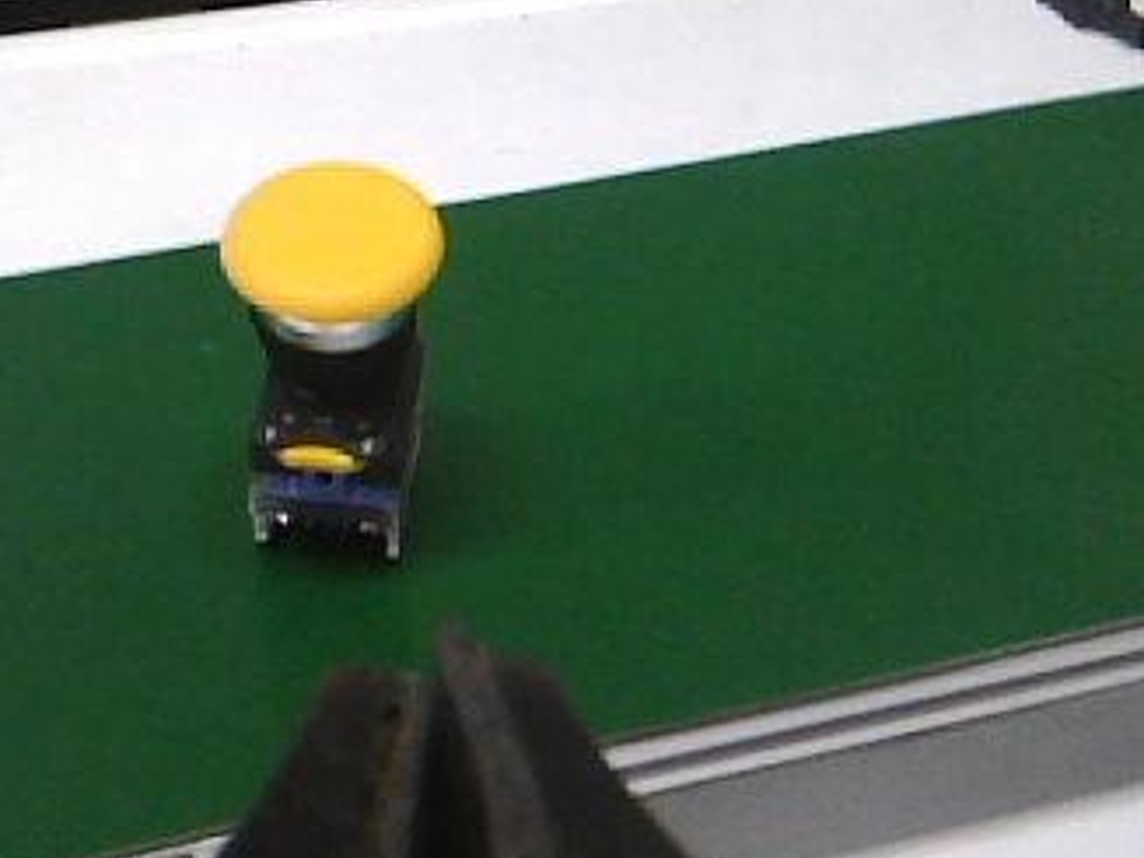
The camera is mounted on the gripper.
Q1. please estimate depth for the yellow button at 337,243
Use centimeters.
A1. The camera is 28.8 centimeters from the yellow button at 337,243.

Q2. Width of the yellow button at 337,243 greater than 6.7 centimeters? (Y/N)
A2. N.

